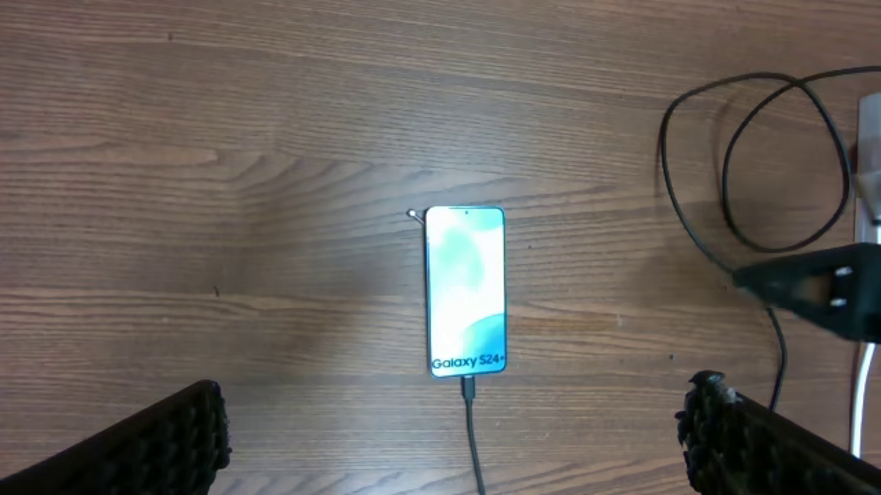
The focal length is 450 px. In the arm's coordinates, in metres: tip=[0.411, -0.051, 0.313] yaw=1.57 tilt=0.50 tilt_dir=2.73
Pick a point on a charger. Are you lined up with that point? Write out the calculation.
Charger: pixel (472, 447)
Where the gripper would land: (363, 284)
Gap right in the image ≈ 0.105 m
Gap up in the image ≈ -0.158 m
Image right, in the arm's axes = (cos(yaw), sin(yaw)) = (cos(1.57), sin(1.57)) = (0.001, 1.000)
Image up, in the arm's axes = (-sin(yaw), cos(yaw)) = (-1.000, 0.001)
Move = gap right · image right + gap up · image up = 0.105 · (0.001, 1.000) + (-0.158) · (-1.000, 0.001) = (0.158, 0.105) m
Goal = tip + move = (0.411, -0.051) + (0.158, 0.105) = (0.569, 0.054) m
Distance to move = √(0.158² + 0.105²) = 0.190 m
Lined up (within 0.02 m)? 0.190 ≥ 0.02, so no
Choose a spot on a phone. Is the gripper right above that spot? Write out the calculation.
Phone: pixel (467, 289)
Where the gripper would land: (363, 284)
Gap right in the image ≈ 0.094 m
Gap up in the image ≈ -0.003 m
Image right, in the arm's axes = (cos(yaw), sin(yaw)) = (cos(1.57), sin(1.57)) = (0.001, 1.000)
Image up, in the arm's axes = (-sin(yaw), cos(yaw)) = (-1.000, 0.001)
Move = gap right · image right + gap up · image up = 0.094 · (0.001, 1.000) + (-0.003) · (-1.000, 0.001) = (0.003, 0.094) m
Goal = tip + move = (0.411, -0.051) + (0.003, 0.094) = (0.414, 0.043) m
Distance to move = √(0.003² + 0.094²) = 0.094 m
Lined up (within 0.02 m)? 0.094 ≥ 0.02, so no
